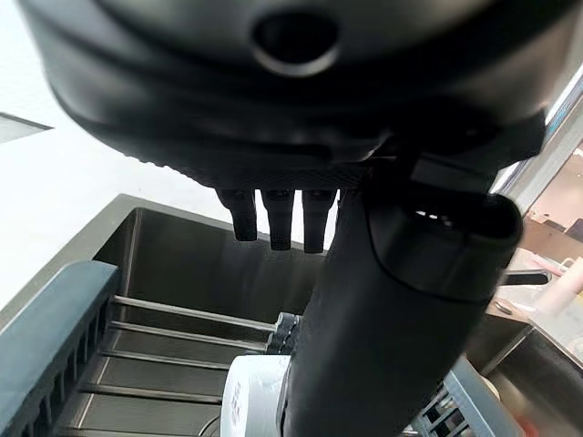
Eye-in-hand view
* **more distant: the spot at pixel <500, 160> or the spot at pixel <310, 382>:** the spot at pixel <310, 382>
* **depth of the spot at pixel <324, 329>:** 85 mm
* **the spot at pixel <411, 280> depth estimate:** 64 mm
